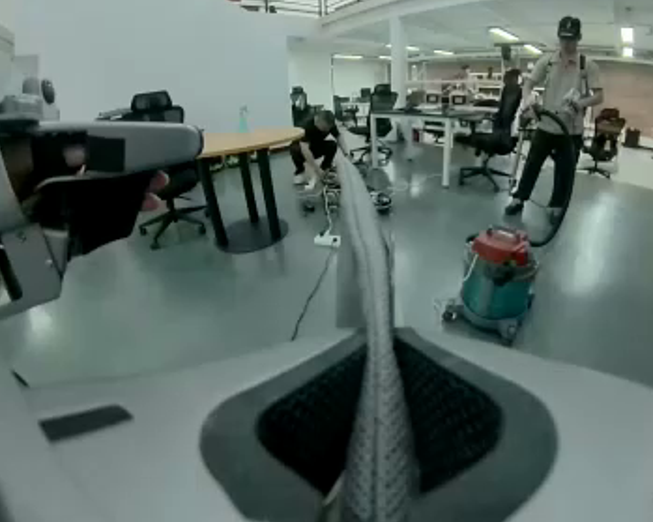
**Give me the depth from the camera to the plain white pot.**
not visible

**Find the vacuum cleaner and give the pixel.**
(496, 285)

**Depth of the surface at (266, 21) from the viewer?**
3.55 m

